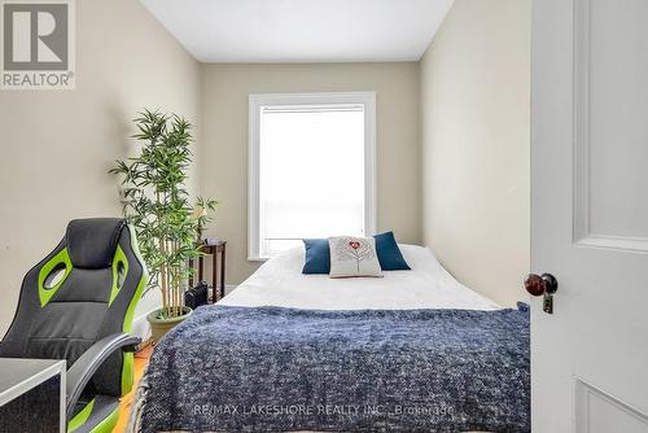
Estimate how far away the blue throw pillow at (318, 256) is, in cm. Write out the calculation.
Opposite edges: (316, 238), (316, 274)
Real size ≈ 28.9 cm
Size in pixels = 274 − 238 = 36 px
Focal length ≈ 350 px
Distance from the camera = focal length × real size ÷ size in pixels = 350 × 28.9 ÷ 36 = 281.0 cm
